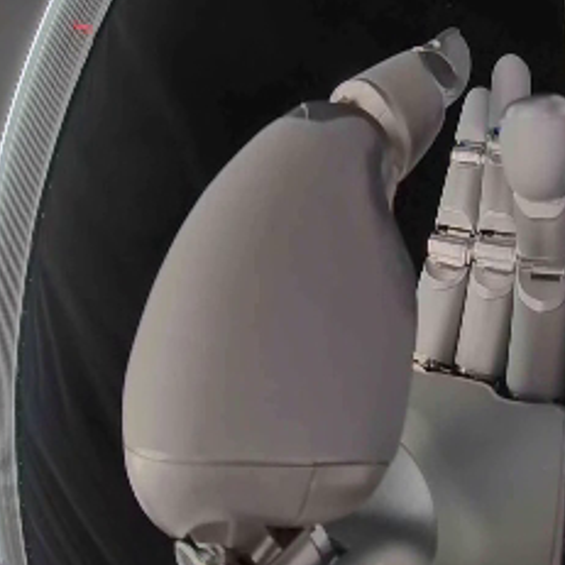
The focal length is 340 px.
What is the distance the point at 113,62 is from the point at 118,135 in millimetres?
212

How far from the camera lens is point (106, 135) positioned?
0.81 m

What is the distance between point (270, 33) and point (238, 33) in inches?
3.26

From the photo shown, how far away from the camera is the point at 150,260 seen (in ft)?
2.28

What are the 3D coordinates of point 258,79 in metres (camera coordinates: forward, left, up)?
(0.547, 0.055, 0.280)

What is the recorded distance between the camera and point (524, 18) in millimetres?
293

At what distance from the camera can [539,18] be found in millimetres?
281

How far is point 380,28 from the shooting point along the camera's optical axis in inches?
16.50

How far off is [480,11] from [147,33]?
31.18 inches

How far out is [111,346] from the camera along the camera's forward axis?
0.78 meters

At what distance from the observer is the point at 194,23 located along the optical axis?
0.65 m

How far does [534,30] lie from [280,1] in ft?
1.48

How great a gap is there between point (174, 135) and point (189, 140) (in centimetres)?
5.0

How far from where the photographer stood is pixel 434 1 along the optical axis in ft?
1.21

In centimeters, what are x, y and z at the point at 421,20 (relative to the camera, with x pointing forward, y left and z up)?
(38.1, -18.9, 30.1)

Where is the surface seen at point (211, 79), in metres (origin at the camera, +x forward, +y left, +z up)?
(0.612, 0.156, 0.307)

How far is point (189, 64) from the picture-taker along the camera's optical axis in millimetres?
651

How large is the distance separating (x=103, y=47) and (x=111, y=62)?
0.10 m
